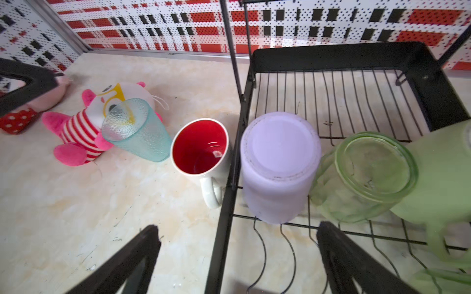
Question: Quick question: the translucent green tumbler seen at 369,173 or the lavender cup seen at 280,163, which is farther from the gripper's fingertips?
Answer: the translucent green tumbler

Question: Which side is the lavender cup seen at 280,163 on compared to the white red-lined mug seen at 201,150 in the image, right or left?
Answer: right

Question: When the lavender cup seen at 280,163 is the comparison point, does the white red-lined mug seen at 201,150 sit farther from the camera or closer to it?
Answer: farther

